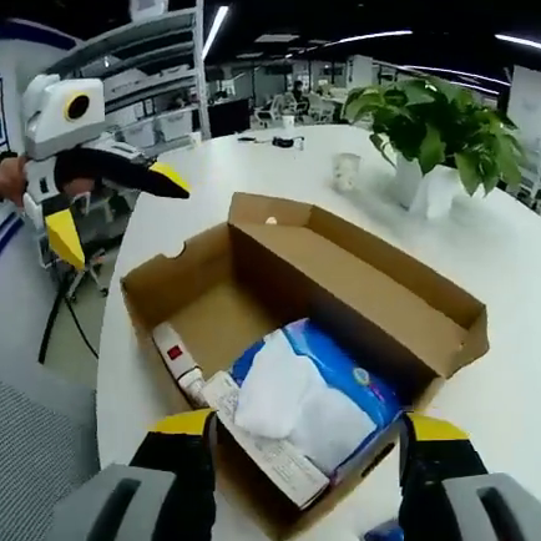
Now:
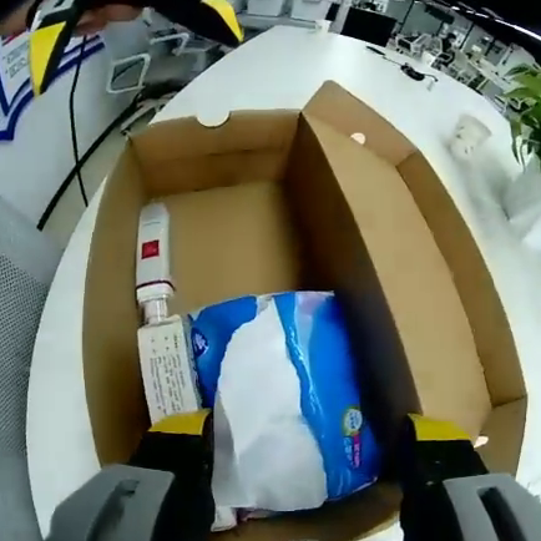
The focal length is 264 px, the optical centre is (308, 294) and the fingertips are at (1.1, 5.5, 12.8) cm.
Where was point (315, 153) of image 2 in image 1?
[252, 244]
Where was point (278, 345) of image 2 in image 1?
[289, 351]
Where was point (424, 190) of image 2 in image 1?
[334, 231]
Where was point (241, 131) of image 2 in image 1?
[196, 251]
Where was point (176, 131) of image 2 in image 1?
[153, 269]
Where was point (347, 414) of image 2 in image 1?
[355, 372]
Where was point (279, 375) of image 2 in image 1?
[297, 366]
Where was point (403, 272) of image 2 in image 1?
[349, 285]
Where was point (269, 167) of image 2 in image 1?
[224, 268]
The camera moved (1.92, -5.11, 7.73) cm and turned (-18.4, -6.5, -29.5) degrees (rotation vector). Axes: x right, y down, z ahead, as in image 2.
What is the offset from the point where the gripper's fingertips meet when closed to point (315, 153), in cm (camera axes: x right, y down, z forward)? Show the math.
In image 1: (252, 244)
Lens distortion: too large to triangulate
Depth by eye ≈ 18.0 cm
Right of the camera ≈ 0.6 cm
Down from the camera ≈ -10.7 cm
From the fingertips = (right, down, depth) - fingertips = (0.6, -10.7, 18.0) - (1.1, 5.5, 12.8) = (-0.5, -16.2, 5.2) cm
Would the fingertips close on that exact spot? no
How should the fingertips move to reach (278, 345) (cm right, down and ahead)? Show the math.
In image 1: (289, 351)
Lens distortion: small
With the camera's turn undone = (289, 351) rotated by (18.4, 6.5, 29.5) degrees = (314, 260)
Shift in y = 260 - 345 = -85 px
Pixels from centre = 260 - 294 = -34 px
Depth = (focal length * move down - pixels from centre * move ahead) / shift = (264 * (-5.11) - (-34) * 7.73) / (-85) = (-1349.04 - (-262.82)) / (-85) = -1086.22 / (-85) = 12.8 cm
Right of the camera = (x - centre x) * depth / focal length = (278 - 308) * 12.8 / 264 = -1.5 cm
Down from the camera = (y - centre y) * depth / focal length = (345 - 294) * 12.8 / 264 = 2.5 cm
From the fingertips = (right, down, depth) - fingertips = (-1.5, 2.5, 12.8) - (1.1, 5.5, 12.8) = (-2.6, -3.0, 0.0) cm
Would the fingertips close on that exact spot? no
